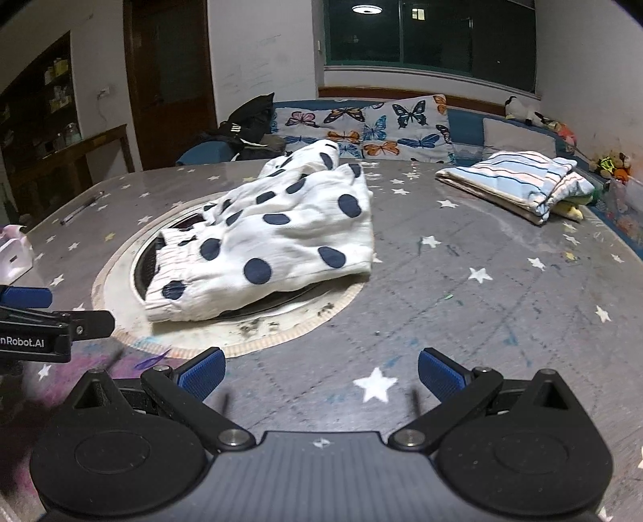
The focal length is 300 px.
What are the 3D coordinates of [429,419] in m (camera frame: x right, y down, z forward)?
(0.025, 0.034, 0.062)

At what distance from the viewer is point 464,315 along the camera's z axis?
203 mm

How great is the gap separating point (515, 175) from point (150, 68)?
2570 millimetres

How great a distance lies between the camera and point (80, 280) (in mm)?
231

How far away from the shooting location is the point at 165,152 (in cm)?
207.4

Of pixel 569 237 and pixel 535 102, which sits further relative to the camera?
pixel 535 102

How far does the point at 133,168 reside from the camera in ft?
7.086

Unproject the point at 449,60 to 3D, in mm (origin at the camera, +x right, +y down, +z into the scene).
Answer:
(1101, -1890, 1906)

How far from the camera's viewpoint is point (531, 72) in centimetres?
167.3

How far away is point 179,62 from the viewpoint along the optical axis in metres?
1.624

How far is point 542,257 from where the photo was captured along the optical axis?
27.1 cm

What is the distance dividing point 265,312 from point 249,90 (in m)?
2.122

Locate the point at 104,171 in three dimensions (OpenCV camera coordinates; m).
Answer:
(-2.052, -1.002, 2.131)

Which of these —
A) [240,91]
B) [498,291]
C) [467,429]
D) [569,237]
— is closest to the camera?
[467,429]

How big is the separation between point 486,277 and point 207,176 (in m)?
0.443

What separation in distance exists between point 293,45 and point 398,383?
2175 millimetres

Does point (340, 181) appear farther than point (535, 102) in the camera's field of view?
No

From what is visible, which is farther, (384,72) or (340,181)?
(384,72)

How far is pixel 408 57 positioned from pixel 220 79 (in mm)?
1557

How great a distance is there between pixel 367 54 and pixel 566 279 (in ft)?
8.567

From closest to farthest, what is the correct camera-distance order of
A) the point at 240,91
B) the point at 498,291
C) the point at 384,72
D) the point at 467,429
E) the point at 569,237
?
the point at 467,429 → the point at 498,291 → the point at 569,237 → the point at 240,91 → the point at 384,72

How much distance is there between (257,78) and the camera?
67.84 inches

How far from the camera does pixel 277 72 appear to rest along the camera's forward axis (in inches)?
66.77
